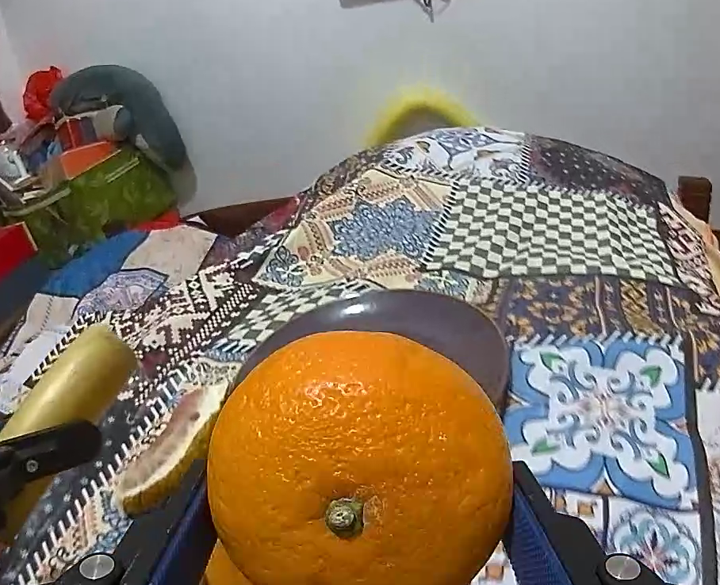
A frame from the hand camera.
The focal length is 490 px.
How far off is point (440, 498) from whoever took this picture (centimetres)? 8.5 cm.
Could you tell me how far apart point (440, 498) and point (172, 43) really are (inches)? Approximately 71.6 in.
